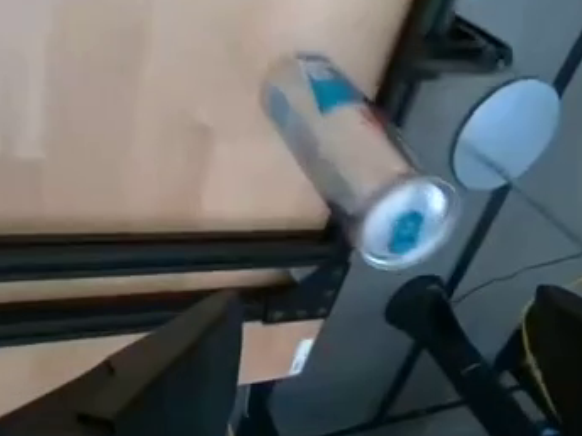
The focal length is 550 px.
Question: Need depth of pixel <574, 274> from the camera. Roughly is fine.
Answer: It's 2.4 m away.

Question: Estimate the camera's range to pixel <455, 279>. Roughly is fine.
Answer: Depth: 2.1 m.

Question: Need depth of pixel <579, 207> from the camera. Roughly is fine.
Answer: 2.1 m or so.

